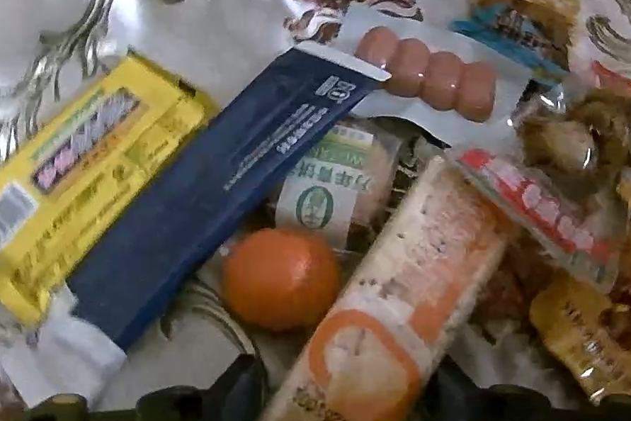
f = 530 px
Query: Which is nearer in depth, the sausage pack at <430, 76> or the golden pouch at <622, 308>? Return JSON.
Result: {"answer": "golden pouch"}
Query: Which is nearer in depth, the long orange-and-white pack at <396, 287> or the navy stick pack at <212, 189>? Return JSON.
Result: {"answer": "long orange-and-white pack"}
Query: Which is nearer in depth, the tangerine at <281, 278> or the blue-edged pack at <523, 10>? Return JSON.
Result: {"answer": "tangerine"}
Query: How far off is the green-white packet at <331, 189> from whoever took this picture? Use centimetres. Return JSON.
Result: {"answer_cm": 17.9}
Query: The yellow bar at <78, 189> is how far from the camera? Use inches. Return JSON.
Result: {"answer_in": 6.6}
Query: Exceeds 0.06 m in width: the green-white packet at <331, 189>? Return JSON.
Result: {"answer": false}
